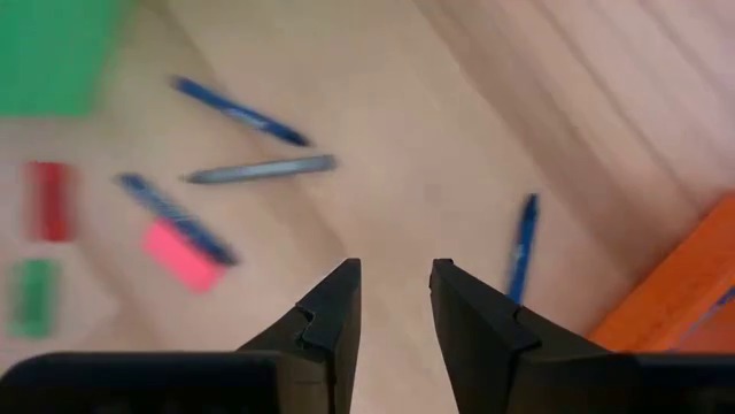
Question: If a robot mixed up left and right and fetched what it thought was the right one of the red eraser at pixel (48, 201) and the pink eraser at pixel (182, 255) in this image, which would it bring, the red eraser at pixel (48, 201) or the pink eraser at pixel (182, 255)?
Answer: The red eraser

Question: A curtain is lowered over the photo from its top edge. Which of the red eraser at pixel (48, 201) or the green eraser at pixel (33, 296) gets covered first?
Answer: The red eraser

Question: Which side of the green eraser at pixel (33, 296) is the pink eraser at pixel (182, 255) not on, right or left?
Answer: Left

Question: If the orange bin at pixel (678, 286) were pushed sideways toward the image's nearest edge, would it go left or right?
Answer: Right

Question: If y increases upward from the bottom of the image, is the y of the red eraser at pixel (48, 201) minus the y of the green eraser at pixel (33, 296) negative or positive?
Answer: Positive

